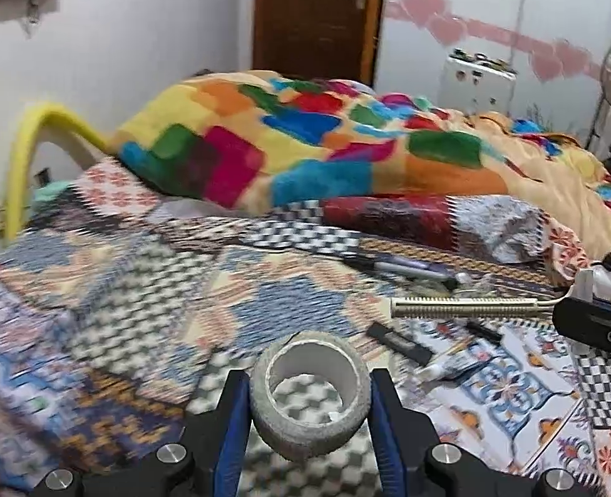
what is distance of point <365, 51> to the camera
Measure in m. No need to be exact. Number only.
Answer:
2.00
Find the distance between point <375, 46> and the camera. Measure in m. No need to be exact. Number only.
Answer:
1.97
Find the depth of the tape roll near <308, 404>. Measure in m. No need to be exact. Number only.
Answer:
0.32
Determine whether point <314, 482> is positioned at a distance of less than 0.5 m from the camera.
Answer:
yes
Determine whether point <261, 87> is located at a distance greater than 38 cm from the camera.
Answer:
yes
